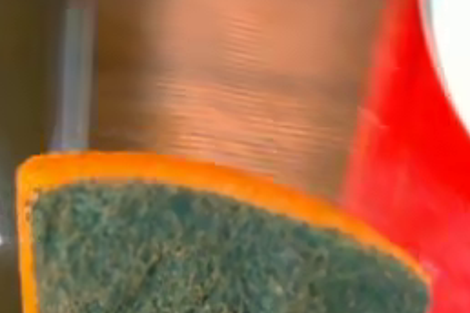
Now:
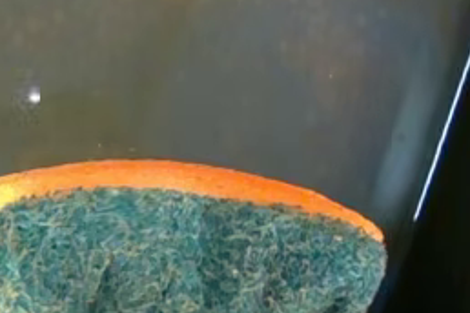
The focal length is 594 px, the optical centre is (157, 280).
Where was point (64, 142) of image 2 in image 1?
out of view
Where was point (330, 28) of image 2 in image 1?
out of view
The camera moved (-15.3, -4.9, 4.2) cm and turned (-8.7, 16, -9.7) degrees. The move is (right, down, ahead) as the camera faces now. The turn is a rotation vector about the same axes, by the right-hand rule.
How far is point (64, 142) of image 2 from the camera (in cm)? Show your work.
In image 1: out of view, so can't triangulate
Depth by eye ≈ 14.7 cm
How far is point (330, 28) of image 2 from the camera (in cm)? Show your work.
In image 1: out of view, so can't triangulate
Depth by eye ≈ 15.0 cm
